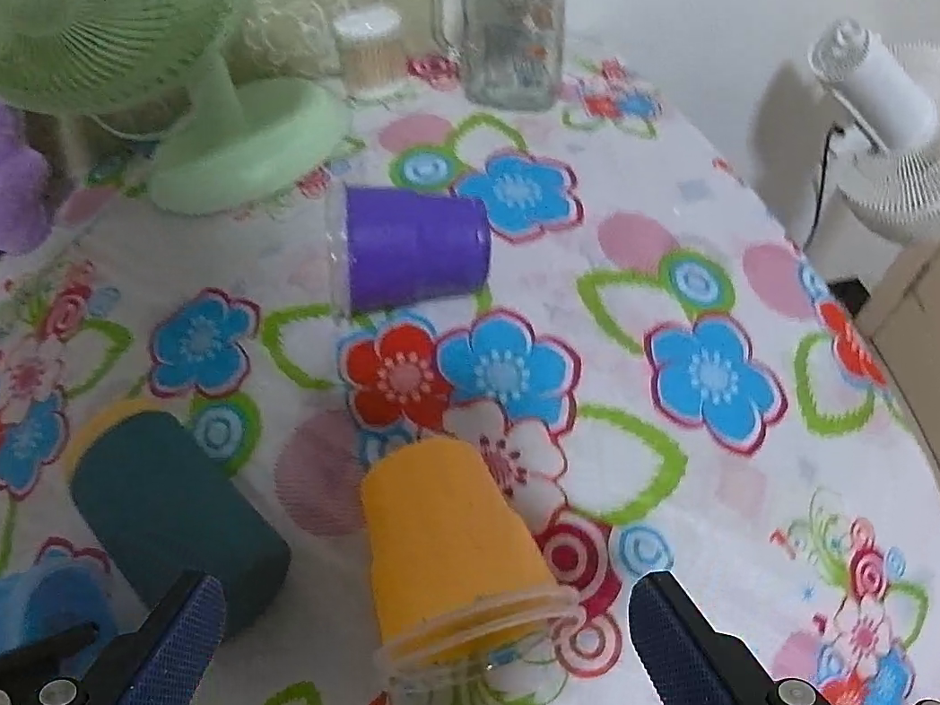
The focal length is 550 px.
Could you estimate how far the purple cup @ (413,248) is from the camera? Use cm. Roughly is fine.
26 cm
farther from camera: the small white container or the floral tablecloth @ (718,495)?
The small white container
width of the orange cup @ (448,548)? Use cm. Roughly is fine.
6 cm
